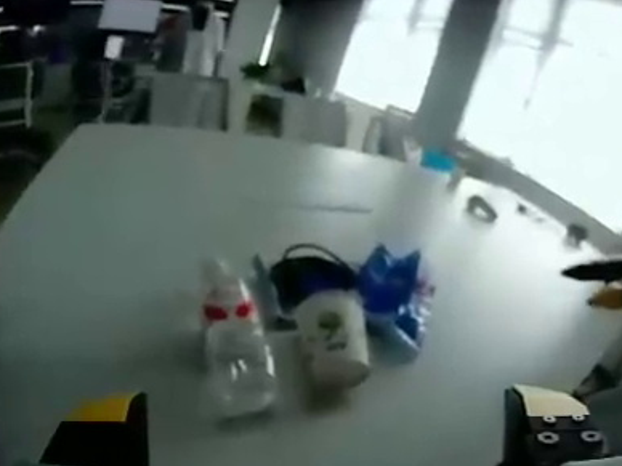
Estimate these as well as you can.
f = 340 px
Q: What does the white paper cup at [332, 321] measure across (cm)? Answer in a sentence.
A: Measured across, the white paper cup at [332, 321] comes to 6.0 cm.
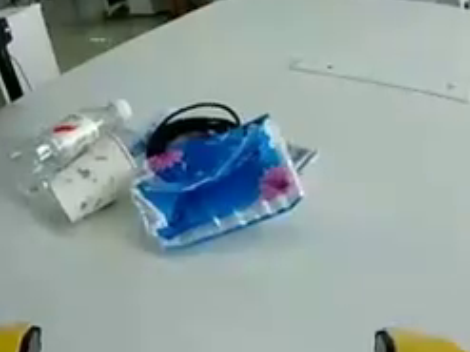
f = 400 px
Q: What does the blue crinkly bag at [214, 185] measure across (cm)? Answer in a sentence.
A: Measured across, the blue crinkly bag at [214, 185] comes to 14.0 cm.
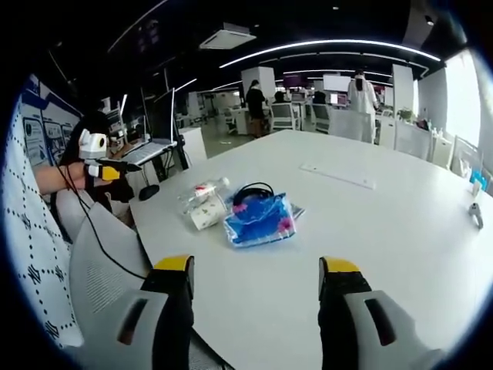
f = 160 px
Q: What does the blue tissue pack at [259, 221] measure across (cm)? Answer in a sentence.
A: Measured across, the blue tissue pack at [259, 221] comes to 14.1 cm.
